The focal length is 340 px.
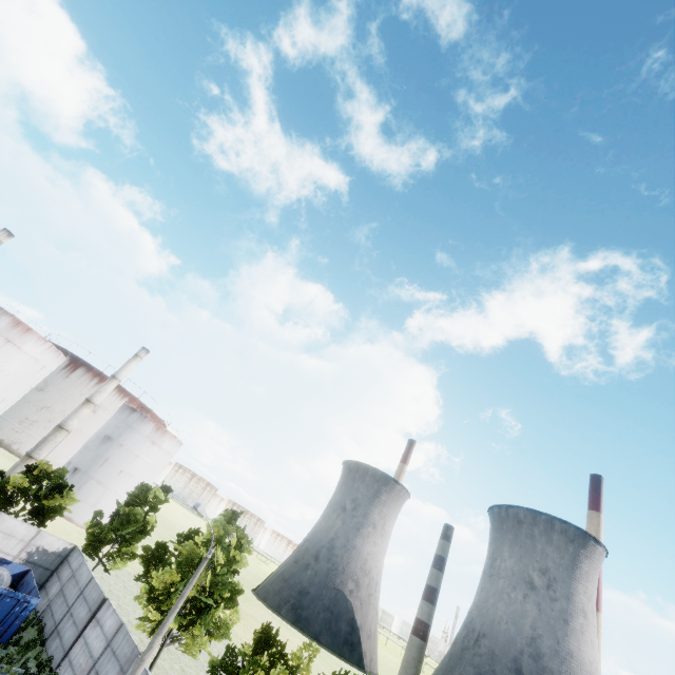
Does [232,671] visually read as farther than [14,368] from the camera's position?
No

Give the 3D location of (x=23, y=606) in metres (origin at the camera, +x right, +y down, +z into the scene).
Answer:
(-17.48, 15.01, 18.80)

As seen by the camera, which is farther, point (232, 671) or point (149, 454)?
point (149, 454)

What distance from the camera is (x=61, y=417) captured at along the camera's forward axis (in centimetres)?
7831

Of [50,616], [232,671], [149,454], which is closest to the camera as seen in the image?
[232,671]

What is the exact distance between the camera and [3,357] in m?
44.7

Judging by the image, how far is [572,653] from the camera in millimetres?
61094

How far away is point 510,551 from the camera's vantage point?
246ft

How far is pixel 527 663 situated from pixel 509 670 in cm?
339

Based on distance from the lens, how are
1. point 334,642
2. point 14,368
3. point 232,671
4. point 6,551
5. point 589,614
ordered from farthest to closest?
point 334,642
point 589,614
point 14,368
point 6,551
point 232,671

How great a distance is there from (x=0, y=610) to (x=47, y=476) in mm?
11160

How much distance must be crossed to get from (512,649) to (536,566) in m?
15.8

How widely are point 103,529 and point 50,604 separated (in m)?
5.61

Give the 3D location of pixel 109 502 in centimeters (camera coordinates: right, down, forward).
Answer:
(-3569, 2580, 5275)

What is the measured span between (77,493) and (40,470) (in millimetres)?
30148

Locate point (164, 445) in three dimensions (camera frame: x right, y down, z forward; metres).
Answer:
(-30.43, 18.96, 59.19)

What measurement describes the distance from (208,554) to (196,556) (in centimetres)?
600

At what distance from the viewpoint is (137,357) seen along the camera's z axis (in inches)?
2255

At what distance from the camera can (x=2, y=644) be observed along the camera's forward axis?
18203 mm

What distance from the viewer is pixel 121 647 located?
17.5m

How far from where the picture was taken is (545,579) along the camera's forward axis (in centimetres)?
6869

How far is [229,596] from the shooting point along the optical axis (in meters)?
26.3
